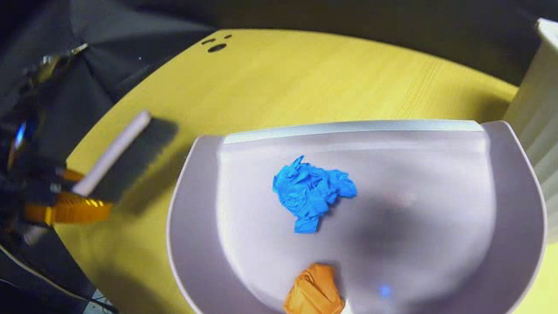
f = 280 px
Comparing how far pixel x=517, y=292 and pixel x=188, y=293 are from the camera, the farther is pixel x=188, y=293.
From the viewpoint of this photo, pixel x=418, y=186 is 14 cm away.
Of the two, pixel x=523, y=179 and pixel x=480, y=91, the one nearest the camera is pixel x=523, y=179.
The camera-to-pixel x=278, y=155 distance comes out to 18 cm.
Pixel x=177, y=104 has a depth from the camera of 50 cm.
